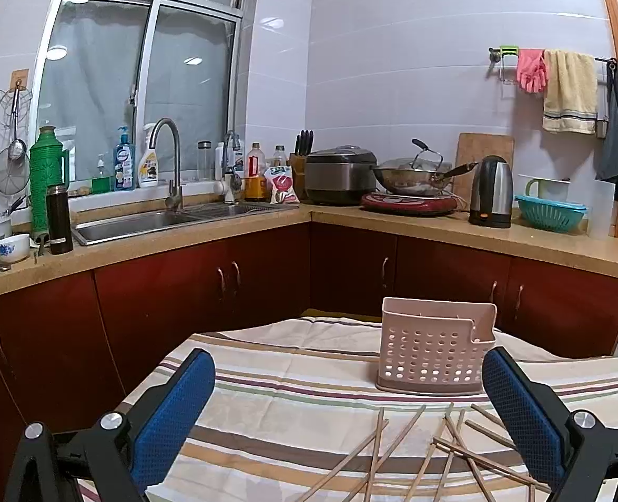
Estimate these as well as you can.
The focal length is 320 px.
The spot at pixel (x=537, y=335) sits 0.72 m from the camera.
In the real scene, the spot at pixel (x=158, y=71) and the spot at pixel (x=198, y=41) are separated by 0.30 m, point to point.
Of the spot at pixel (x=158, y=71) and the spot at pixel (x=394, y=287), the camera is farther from the spot at pixel (x=158, y=71).
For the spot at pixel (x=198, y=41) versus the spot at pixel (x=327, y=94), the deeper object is the spot at pixel (x=327, y=94).
